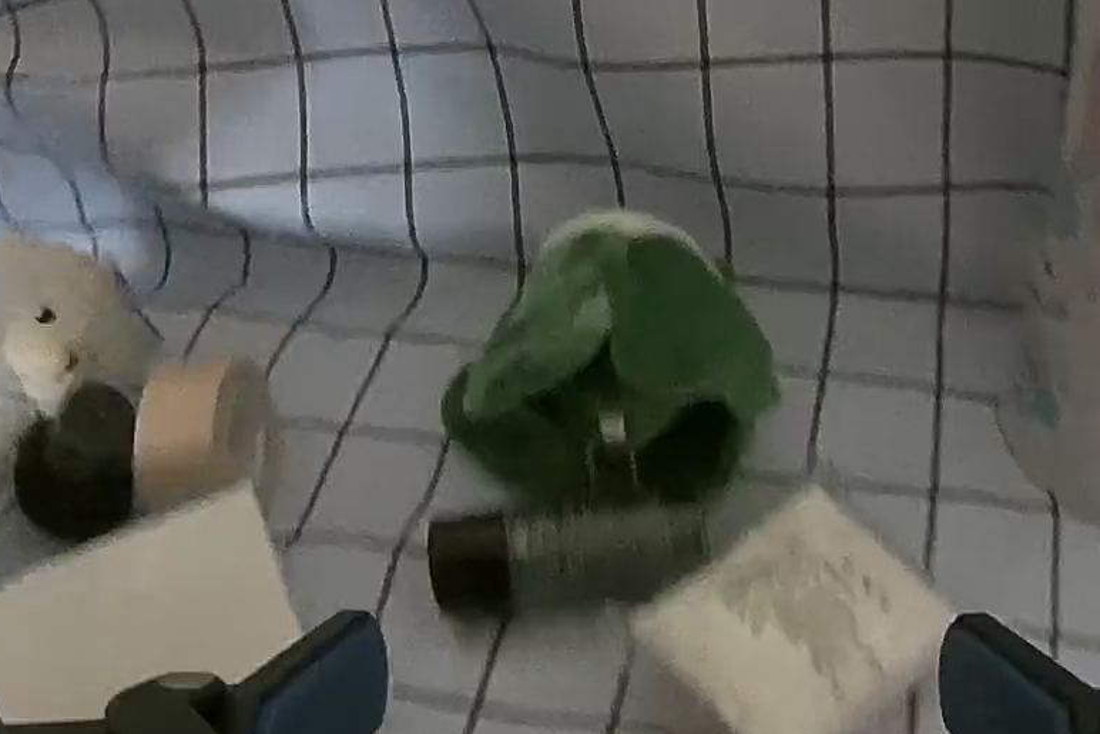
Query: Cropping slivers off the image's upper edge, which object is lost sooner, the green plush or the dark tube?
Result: the green plush
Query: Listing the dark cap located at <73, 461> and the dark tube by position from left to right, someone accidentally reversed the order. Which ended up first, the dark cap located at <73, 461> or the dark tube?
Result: the dark tube
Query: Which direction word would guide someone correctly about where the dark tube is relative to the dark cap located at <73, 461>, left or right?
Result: right
